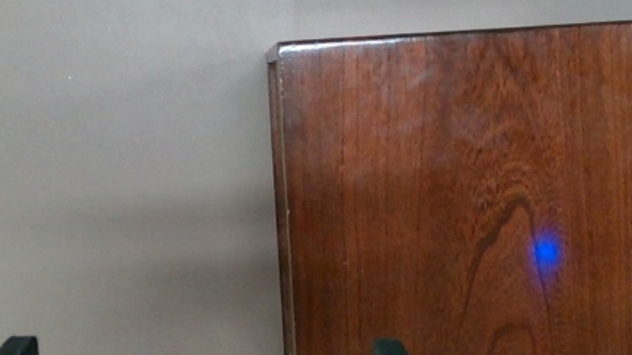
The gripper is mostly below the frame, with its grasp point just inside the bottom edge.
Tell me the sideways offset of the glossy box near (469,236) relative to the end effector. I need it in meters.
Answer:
0.17 m right
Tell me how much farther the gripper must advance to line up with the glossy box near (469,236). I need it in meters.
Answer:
0.22 m
